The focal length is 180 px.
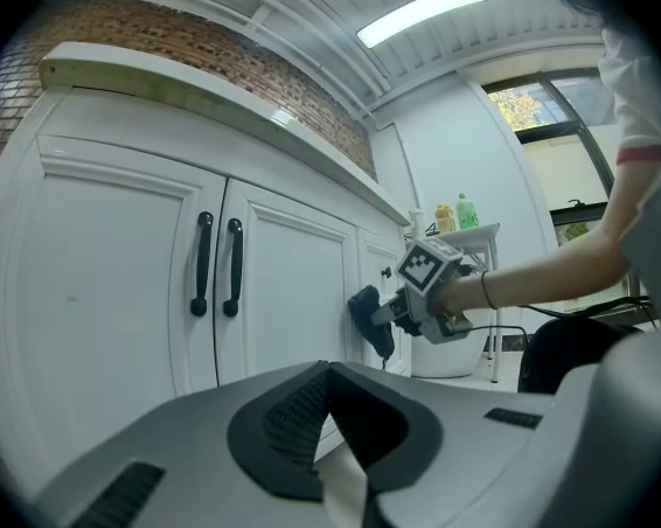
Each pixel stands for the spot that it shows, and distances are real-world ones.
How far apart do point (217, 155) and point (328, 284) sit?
0.930 ft

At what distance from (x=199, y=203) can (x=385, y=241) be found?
49.9cm

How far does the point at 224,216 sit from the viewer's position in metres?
0.21

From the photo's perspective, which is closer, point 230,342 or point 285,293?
point 230,342

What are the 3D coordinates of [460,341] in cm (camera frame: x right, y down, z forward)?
(67.9, 39.7, 74.7)

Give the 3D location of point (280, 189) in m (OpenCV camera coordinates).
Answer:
(-0.084, -0.128, 0.284)

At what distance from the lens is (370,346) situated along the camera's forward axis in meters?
0.41

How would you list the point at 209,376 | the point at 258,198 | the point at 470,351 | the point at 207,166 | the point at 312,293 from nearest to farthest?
the point at 209,376
the point at 207,166
the point at 258,198
the point at 312,293
the point at 470,351

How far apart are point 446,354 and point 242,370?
969mm

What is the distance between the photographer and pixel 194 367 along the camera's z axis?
15.2cm

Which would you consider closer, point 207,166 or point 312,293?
point 207,166

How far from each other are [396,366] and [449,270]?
1.436 feet

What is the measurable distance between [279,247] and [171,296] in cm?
16.3

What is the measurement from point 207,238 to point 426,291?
283 mm

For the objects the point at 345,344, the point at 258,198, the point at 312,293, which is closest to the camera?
the point at 258,198

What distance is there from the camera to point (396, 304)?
11.10 inches

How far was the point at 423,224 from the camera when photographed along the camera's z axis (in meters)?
0.95

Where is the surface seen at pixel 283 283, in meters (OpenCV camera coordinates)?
(-0.073, 0.029, 0.263)

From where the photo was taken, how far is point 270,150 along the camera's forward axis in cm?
27.6

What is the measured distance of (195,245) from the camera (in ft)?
0.59

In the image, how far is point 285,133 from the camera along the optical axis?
0.857ft

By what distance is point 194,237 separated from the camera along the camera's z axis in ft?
0.59

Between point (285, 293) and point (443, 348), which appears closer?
point (285, 293)
